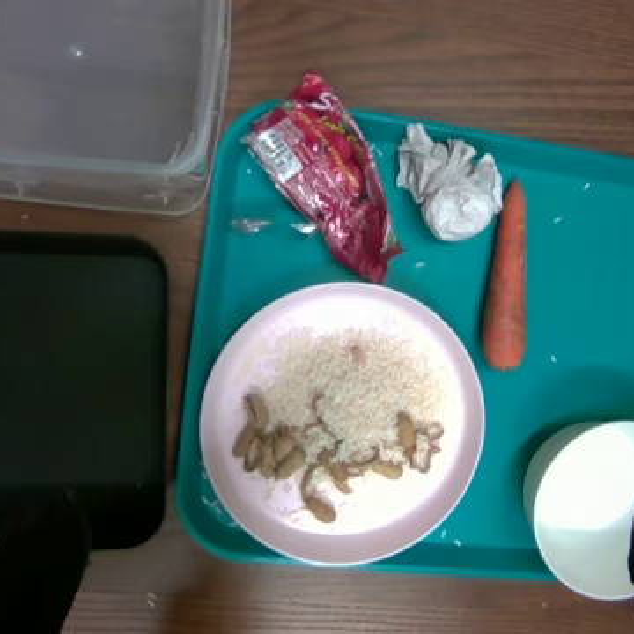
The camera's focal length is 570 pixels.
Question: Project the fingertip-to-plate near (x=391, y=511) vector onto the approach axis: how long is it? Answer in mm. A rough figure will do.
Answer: 222 mm.

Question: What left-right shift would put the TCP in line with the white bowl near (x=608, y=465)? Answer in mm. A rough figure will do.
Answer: Right: 173 mm.

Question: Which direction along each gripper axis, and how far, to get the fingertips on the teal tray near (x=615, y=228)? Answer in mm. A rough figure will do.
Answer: Right: 186 mm, down: 52 mm and forward: 333 mm.

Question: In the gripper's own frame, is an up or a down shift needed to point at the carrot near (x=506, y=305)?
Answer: Down.

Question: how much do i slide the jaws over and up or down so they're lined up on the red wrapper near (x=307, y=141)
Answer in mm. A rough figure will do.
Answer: Left: 34 mm and up: 12 mm.

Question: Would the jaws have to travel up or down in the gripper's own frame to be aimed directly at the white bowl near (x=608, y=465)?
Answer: Down.

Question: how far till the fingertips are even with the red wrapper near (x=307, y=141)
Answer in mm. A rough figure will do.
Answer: 309 mm.

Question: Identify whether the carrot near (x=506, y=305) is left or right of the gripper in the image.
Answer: Right.

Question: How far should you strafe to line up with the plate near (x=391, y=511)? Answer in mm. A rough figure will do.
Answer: Right: 21 mm.

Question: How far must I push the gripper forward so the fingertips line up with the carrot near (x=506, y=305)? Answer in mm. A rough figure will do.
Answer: 277 mm.

